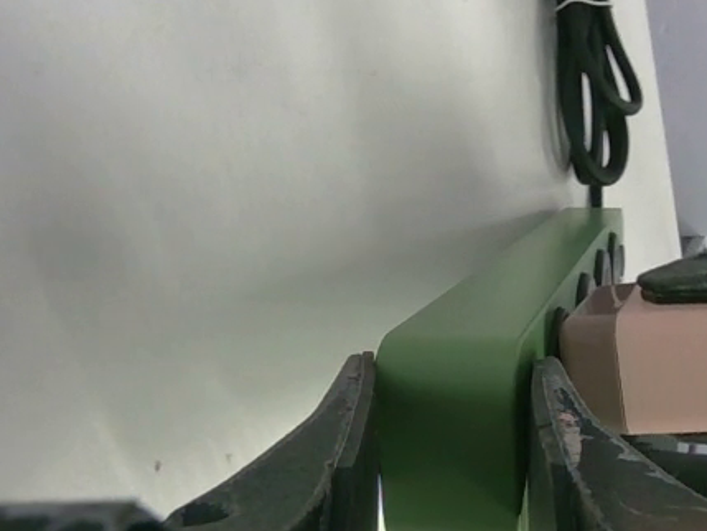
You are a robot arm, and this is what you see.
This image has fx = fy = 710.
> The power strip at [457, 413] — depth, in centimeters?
Approx. 12.9 centimeters.
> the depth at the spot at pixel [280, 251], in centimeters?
Approx. 20.0 centimeters.
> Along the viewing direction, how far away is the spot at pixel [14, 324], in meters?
Approx. 0.145 meters.
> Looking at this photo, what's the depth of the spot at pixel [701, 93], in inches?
Approx. 22.4 inches.
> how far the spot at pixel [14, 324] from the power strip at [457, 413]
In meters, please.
Approx. 0.085 meters.
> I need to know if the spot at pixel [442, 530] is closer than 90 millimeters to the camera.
No.
